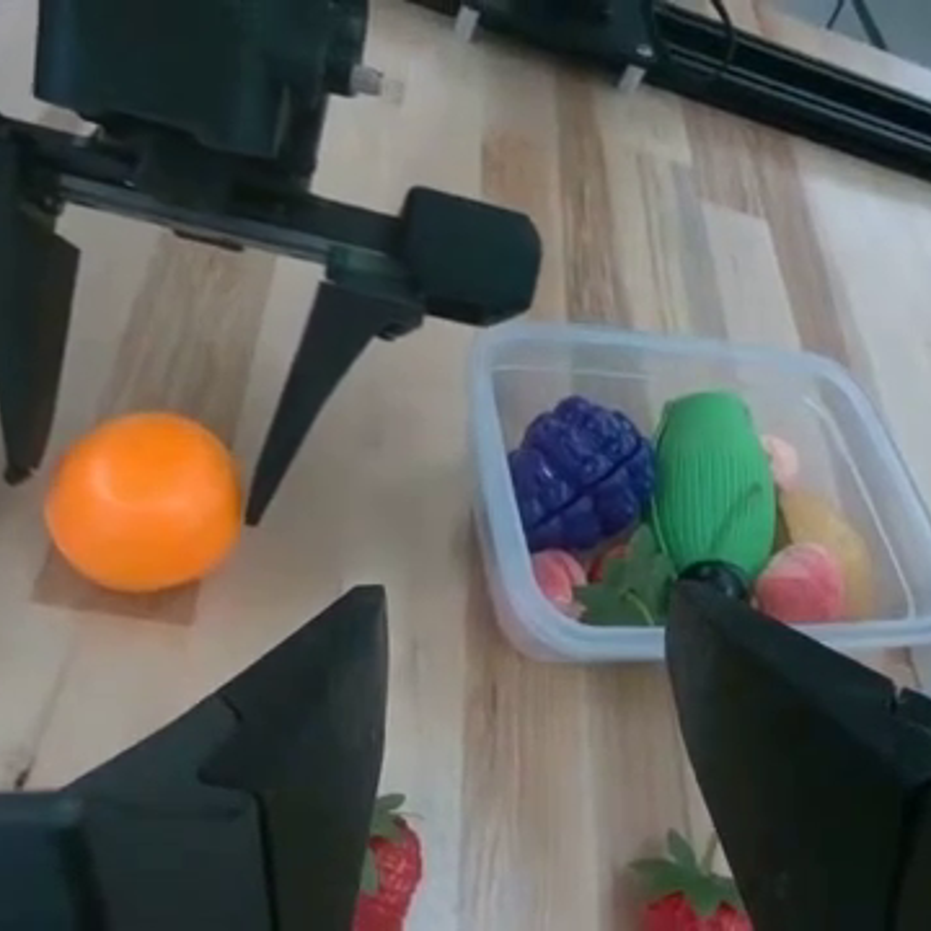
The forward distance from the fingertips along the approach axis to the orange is 11.3 cm.
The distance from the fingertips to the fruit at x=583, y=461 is 17.5 cm.
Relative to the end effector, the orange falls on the left.
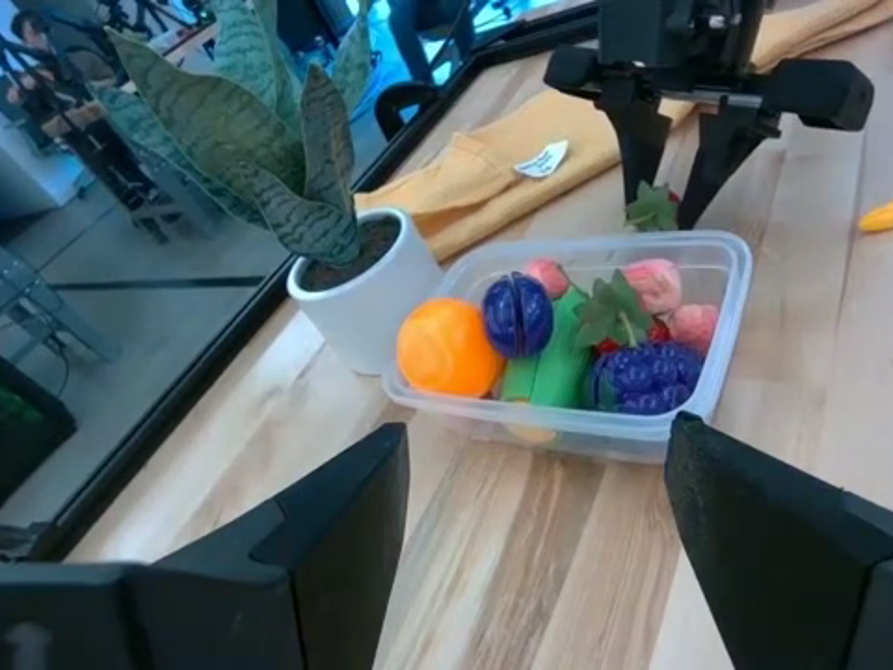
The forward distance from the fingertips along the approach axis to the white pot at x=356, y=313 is 26.6 cm.
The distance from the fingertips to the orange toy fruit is 18.7 cm.
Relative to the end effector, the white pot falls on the left.
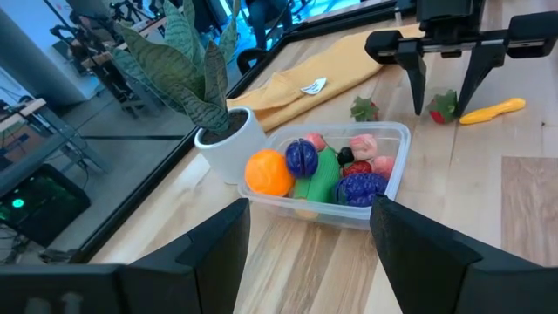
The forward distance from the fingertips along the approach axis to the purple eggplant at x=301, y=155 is 16.7 cm.
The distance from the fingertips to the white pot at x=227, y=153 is 28.5 cm.
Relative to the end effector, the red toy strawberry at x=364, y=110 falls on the right.
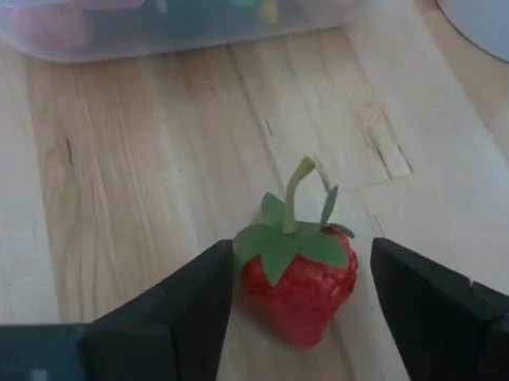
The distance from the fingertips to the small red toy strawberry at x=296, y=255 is 2.2 cm.
